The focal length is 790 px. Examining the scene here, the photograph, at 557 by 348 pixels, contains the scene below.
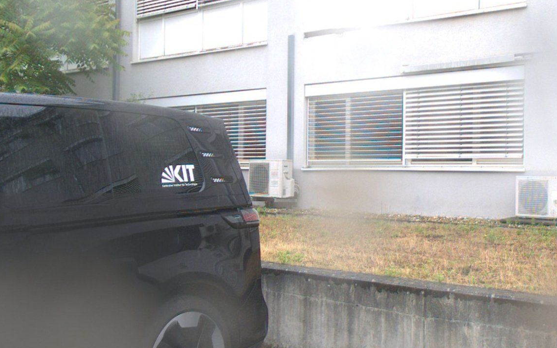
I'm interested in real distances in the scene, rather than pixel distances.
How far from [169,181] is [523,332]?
95.8 inches

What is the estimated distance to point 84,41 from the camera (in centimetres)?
1412

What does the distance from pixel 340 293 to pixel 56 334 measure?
2.60 m

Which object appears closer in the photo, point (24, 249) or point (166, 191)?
point (24, 249)

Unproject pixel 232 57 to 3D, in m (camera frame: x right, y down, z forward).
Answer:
(-0.89, -2.14, 15.27)

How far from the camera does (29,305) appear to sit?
4005 millimetres

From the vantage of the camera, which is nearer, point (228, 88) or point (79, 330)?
point (79, 330)

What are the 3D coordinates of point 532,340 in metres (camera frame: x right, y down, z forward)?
(1.63, 1.02, 4.96)

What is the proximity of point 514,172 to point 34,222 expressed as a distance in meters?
8.33

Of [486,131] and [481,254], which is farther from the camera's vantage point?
[486,131]

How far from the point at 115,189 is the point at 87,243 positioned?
0.33 metres

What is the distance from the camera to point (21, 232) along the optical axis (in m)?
3.96

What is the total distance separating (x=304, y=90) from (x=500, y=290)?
29.4 feet

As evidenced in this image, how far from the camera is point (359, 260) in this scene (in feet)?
22.8

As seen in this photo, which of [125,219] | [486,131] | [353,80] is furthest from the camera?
[486,131]

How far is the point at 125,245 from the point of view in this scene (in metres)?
4.48

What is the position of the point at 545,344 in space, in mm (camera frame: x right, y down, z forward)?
(1686, 1026, 4887)

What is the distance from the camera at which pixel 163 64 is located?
16891mm

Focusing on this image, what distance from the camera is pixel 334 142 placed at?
1566 cm

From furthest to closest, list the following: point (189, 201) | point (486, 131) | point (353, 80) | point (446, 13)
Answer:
point (486, 131) → point (353, 80) → point (446, 13) → point (189, 201)

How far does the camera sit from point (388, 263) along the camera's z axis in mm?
6825

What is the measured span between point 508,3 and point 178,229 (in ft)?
26.4

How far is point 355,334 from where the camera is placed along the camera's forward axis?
596cm
